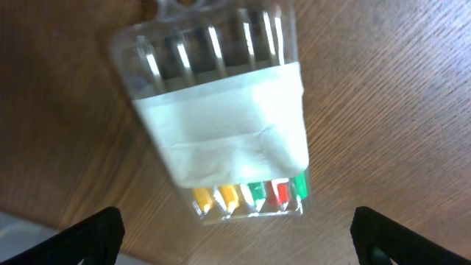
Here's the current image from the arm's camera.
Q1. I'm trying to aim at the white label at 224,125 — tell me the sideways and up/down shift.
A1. left by 0.004 m, up by 0.031 m

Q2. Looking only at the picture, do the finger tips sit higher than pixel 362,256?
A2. yes

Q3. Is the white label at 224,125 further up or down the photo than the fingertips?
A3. up

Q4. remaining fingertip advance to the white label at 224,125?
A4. around 0.023 m

